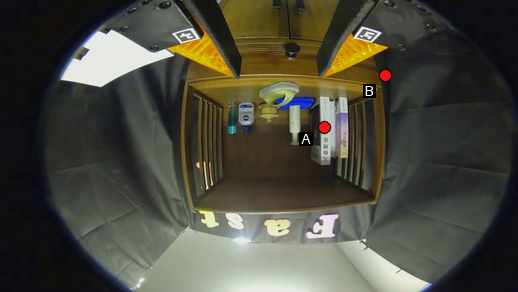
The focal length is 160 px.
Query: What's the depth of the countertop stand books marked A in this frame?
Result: I'd say 50.2 cm.
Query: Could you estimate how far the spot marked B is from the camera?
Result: Depth: 66.2 cm.
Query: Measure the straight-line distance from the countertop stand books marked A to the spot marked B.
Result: Close to 71.2 cm.
